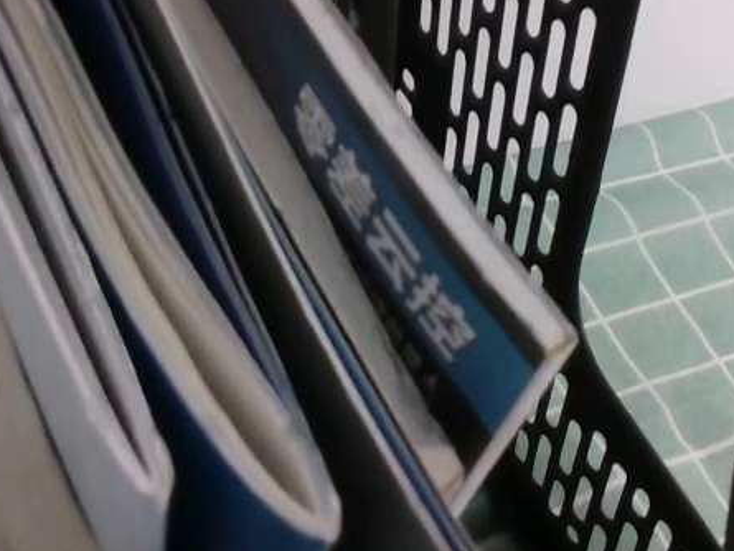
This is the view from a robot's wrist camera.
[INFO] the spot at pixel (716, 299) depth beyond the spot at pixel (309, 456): 421 millimeters
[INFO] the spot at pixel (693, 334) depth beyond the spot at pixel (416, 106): 107 millimeters
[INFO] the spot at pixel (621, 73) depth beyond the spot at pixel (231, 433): 197 millimeters
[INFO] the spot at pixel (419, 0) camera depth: 380 millimeters
